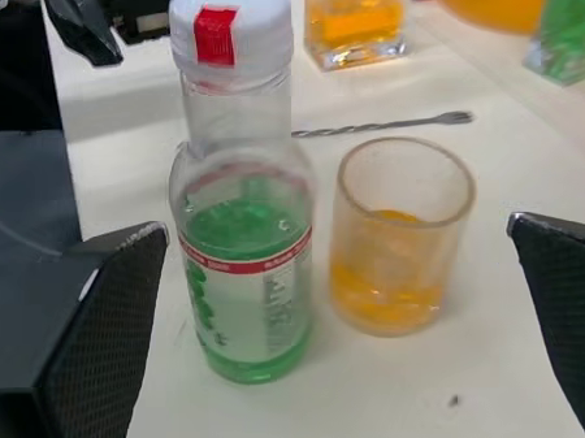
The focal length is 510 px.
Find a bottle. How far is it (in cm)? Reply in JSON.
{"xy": [241, 177], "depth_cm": 19.0}
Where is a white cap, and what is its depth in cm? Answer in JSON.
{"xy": [237, 17], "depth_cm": 14.9}
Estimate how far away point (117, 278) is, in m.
0.076
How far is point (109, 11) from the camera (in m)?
0.290
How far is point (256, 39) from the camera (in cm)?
15.1
